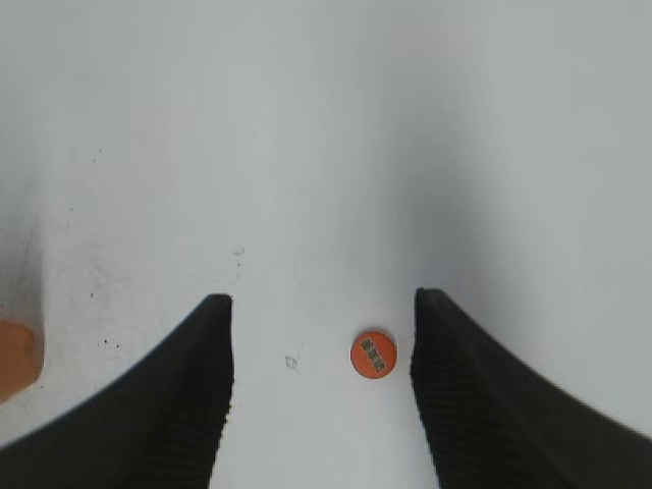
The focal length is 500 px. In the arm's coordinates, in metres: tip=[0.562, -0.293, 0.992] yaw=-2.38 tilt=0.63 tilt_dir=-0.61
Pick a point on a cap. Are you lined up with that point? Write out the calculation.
Cap: pixel (373, 352)
Going straight down, the gripper lands at: (363, 324)
Gap right in the image ≈ 0.005 m
Gap up in the image ≈ -0.018 m
Image right, in the arm's axes = (cos(yaw), sin(yaw)) = (cos(-2.38), sin(-2.38)) = (-0.724, -0.690)
Image up, in the arm's axes = (-sin(yaw), cos(yaw)) = (0.690, -0.724)
Move = gap right × image right + gap up × image up = 0.005 × (-0.724, -0.690) + (-0.018) × (0.690, -0.724) = (-0.016, 0.010) m
New position = tip + move = (0.562, -0.293) + (-0.016, 0.010) = (0.546, -0.283) m
Length of the move = √((-0.016)² + 0.010²) = 0.019 m
Lined up (within 0.02 m)? 0.019 < 0.02, so yes
